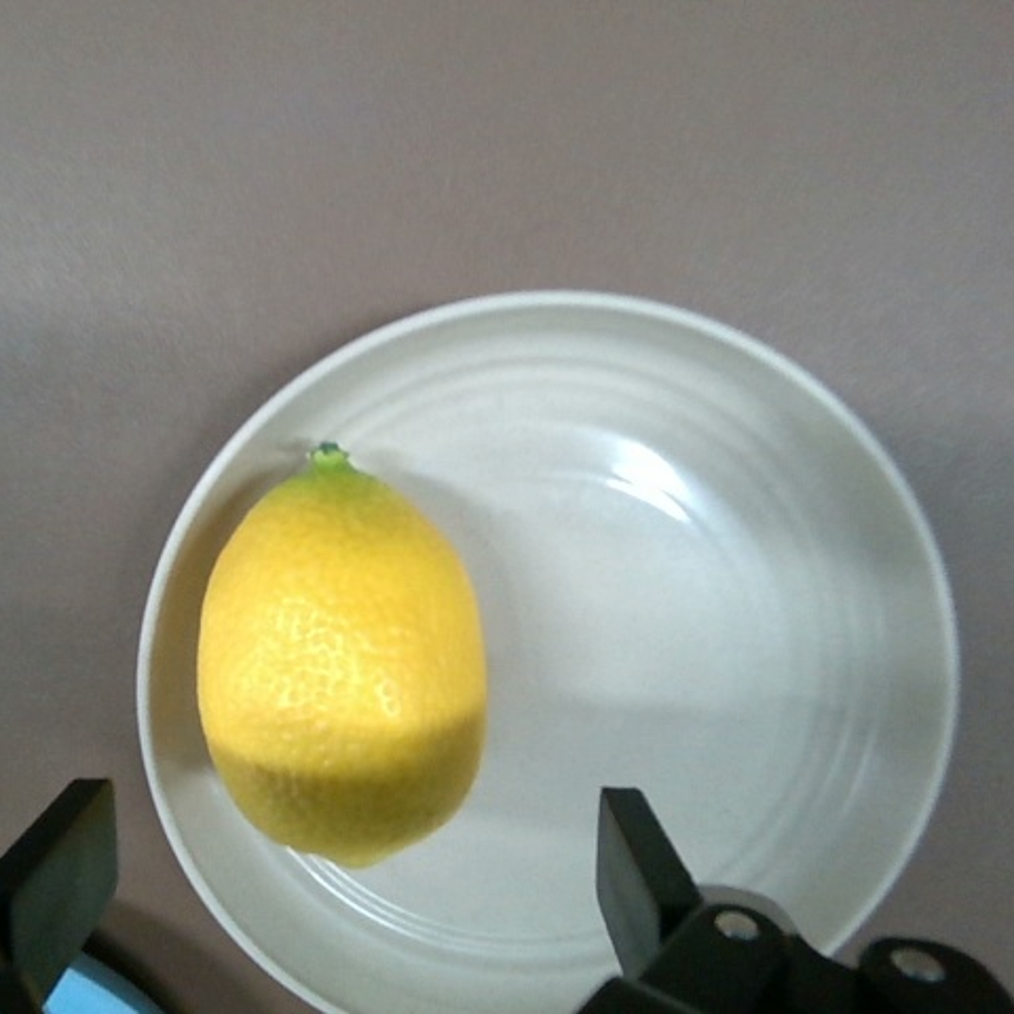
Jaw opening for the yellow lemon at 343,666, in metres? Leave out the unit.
0.071
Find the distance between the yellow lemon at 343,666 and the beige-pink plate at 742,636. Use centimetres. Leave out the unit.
11.3
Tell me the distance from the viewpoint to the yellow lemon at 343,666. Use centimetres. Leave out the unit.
15.3
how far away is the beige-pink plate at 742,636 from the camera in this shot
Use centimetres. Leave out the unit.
21.0
